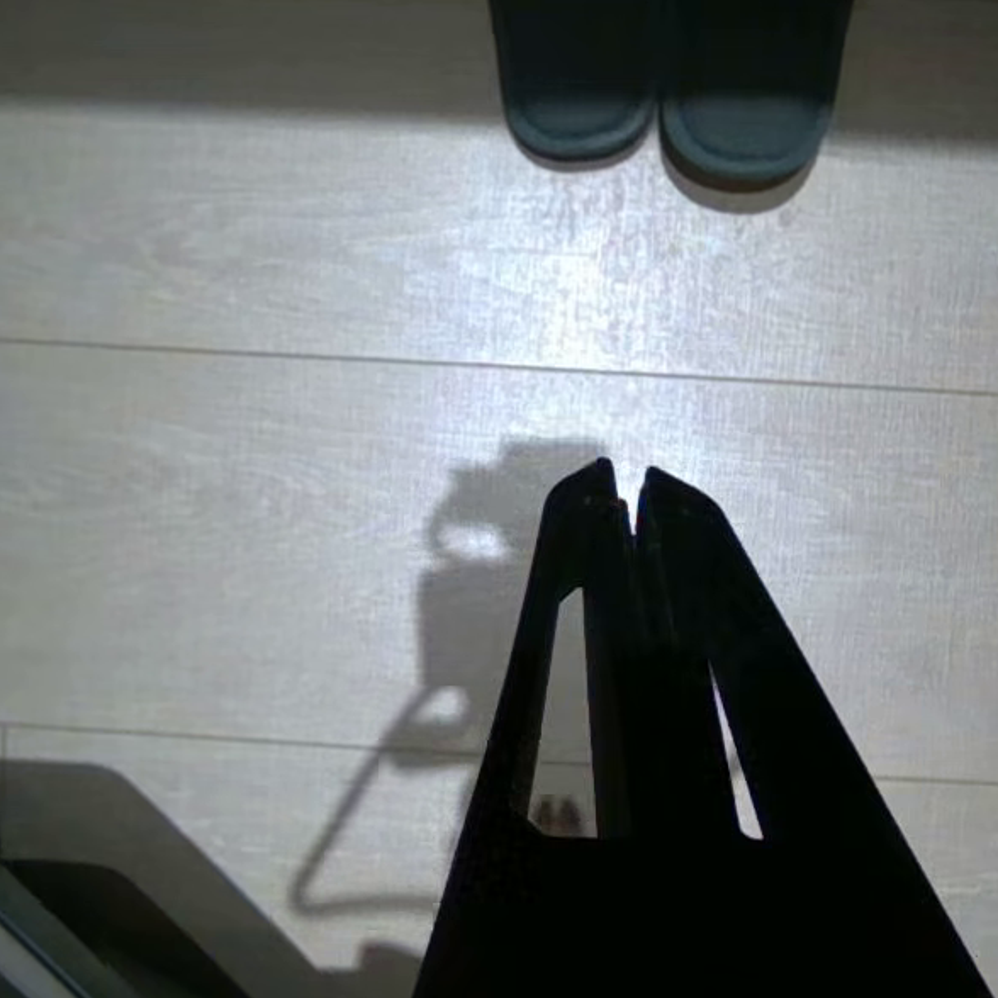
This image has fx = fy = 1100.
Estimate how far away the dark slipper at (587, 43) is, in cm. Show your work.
Physical size ≈ 7.7 cm
Edges: (496, 43), (654, 43)
Size in the image = 654 − 496 = 158 px
Distance = focal length × physical size / size in the image = 1100 × 7.7 / 158 = 53.6 cm
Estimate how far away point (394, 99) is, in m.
0.547
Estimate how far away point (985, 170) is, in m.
0.544
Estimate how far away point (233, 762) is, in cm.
55.8
